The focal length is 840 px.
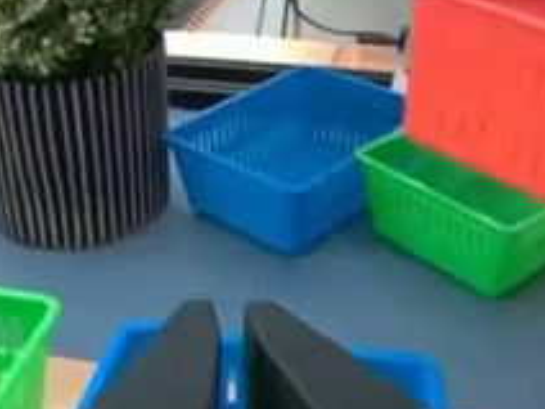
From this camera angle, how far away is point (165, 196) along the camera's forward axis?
0.551 metres

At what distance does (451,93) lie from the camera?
12.97 inches

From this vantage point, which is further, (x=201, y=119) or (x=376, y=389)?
(x=201, y=119)

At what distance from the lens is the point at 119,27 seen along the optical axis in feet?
1.466

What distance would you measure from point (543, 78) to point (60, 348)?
0.271 metres

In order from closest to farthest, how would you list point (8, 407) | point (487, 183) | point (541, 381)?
point (8, 407)
point (541, 381)
point (487, 183)

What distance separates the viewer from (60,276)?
48.8 cm

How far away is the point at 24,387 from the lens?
290 mm

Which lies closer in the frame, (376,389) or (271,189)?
(376,389)

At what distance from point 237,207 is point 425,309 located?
12.7 cm

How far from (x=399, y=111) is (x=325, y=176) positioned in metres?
0.118

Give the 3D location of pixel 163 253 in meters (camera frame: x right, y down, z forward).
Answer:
(-0.069, 0.030, 0.511)

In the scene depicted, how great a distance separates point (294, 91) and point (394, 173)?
159 mm

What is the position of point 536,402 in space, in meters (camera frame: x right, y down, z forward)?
(0.121, 0.092, 0.411)

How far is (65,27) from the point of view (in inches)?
17.20

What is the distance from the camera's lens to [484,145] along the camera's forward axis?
331mm

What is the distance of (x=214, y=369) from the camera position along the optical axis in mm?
82

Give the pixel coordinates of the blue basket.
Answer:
(404, 381)
